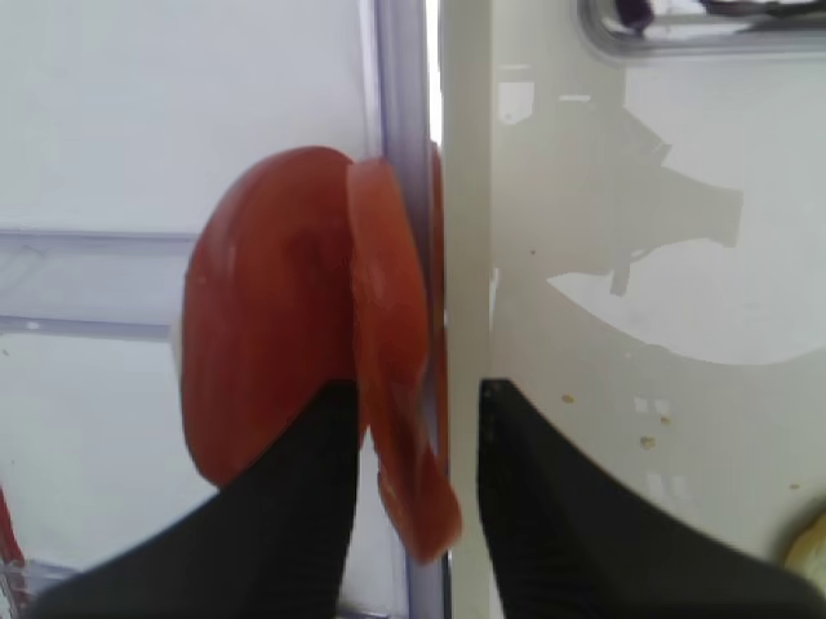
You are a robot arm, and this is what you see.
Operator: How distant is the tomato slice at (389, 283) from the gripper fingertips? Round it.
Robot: 3 cm
